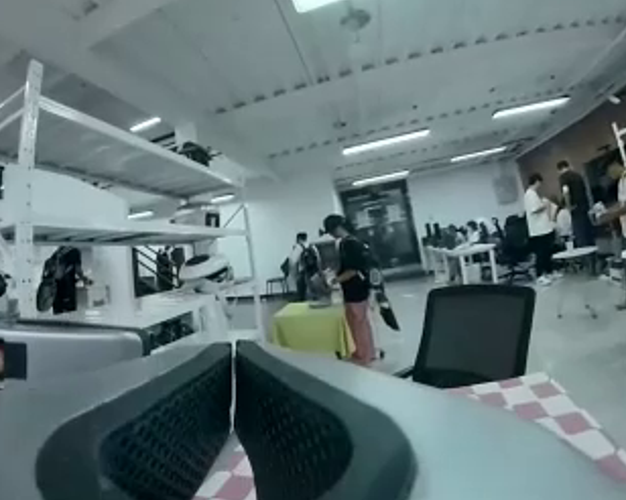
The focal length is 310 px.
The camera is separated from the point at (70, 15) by 120 centimetres.
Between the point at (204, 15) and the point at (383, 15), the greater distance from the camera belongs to the point at (383, 15).
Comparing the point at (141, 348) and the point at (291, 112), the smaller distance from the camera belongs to the point at (141, 348).
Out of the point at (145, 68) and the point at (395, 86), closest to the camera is the point at (145, 68).
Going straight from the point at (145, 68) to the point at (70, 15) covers 83 centimetres.
